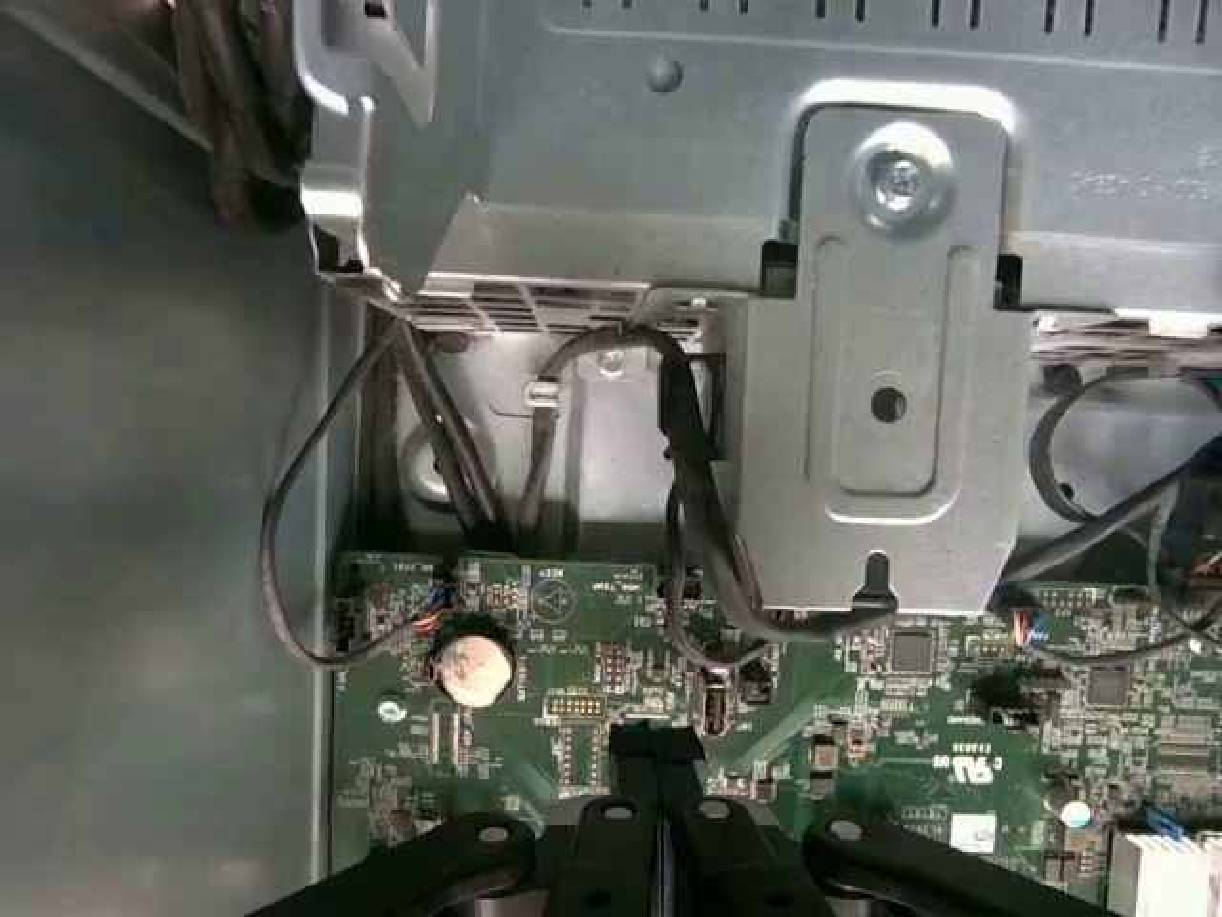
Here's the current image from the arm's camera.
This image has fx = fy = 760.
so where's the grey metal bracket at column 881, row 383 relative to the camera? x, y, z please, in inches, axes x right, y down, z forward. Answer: (1.8, -0.6, 5.0)
